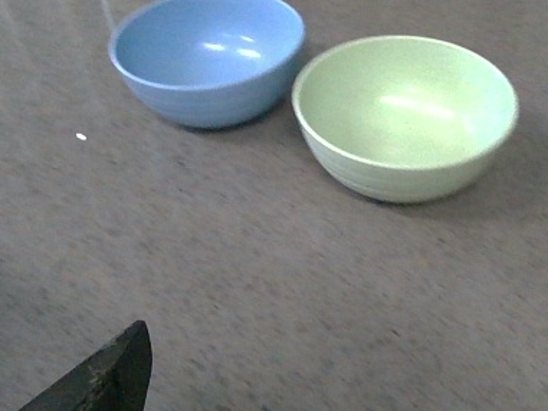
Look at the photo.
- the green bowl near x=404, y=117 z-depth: 40.0 cm
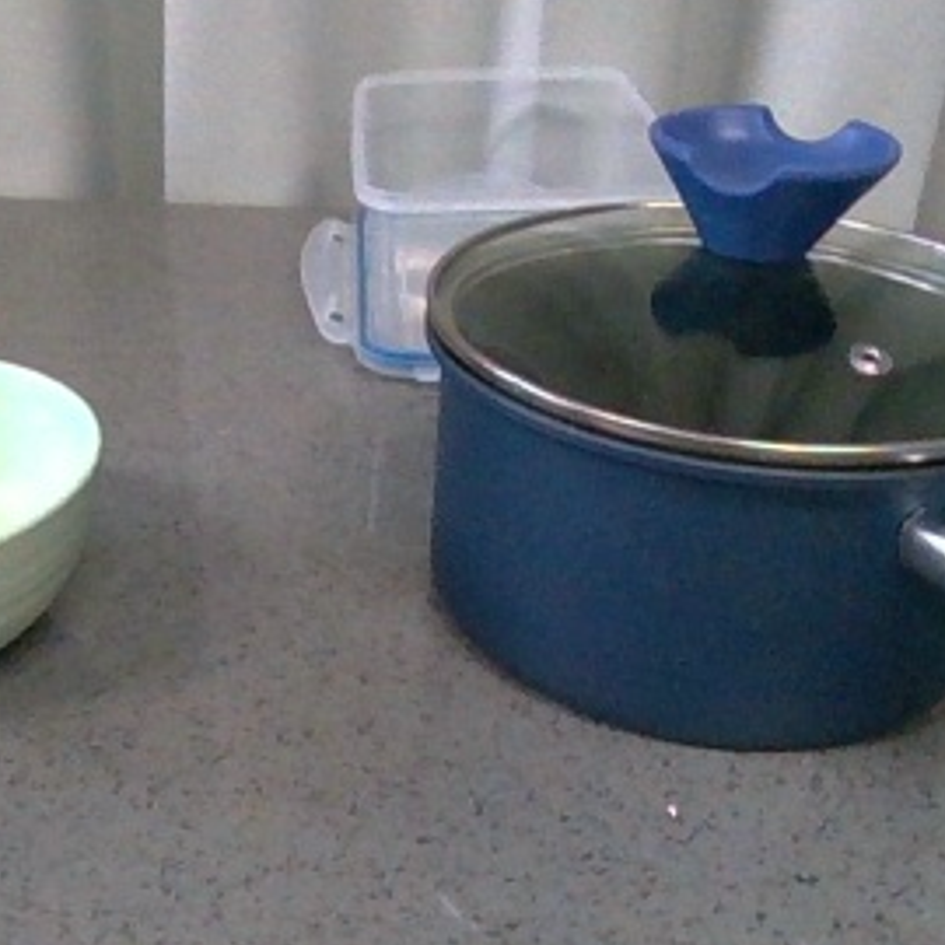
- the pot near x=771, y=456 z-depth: 30.1 cm
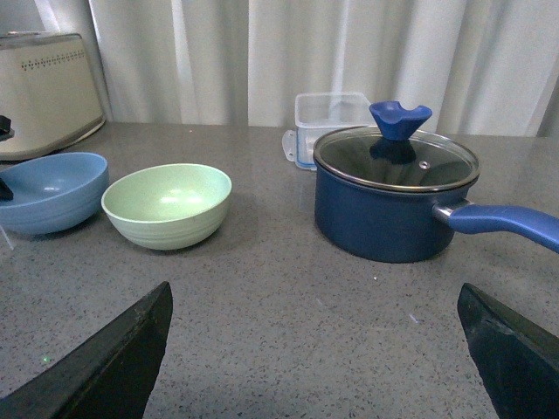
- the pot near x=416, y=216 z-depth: 31.3 cm
